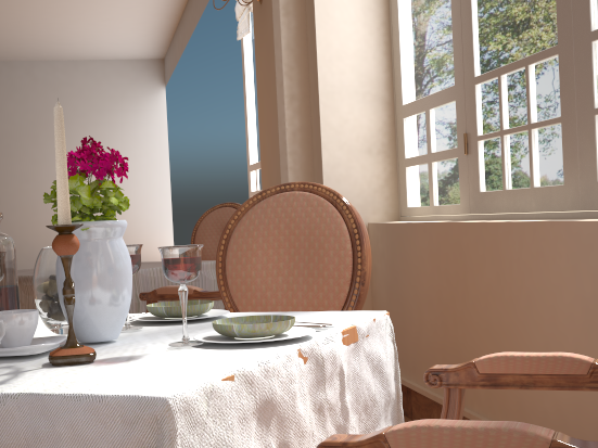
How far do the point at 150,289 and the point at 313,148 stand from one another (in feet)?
3.99

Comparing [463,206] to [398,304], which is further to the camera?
[398,304]

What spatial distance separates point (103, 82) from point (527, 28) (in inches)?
636

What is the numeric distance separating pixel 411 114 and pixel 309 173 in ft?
1.98

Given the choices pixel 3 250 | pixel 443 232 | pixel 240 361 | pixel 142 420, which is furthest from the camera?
pixel 443 232

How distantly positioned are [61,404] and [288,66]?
11.8ft

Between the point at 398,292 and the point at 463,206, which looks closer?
the point at 463,206

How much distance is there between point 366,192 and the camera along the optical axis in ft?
14.3

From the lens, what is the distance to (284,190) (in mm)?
2326

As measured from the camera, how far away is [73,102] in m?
18.3

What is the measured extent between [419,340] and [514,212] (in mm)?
783

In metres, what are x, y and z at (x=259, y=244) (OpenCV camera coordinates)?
(-0.09, 0.05, 2.29)

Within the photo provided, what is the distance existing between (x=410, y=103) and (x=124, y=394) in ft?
10.9

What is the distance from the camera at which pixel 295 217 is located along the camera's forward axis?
2.27 meters

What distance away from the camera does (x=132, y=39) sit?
16558mm

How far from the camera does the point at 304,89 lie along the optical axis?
4.49 metres

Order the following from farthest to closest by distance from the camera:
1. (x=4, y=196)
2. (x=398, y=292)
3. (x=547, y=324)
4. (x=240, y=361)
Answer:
(x=4, y=196) > (x=398, y=292) > (x=547, y=324) > (x=240, y=361)

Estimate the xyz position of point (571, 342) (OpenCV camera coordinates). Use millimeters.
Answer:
(717, 312, 2520)

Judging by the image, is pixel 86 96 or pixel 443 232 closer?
pixel 443 232

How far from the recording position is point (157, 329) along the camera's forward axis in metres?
1.55

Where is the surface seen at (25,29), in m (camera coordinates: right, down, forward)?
(-4.32, -3.07, 15.33)

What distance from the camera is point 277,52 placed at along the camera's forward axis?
449 centimetres

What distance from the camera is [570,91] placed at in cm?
277
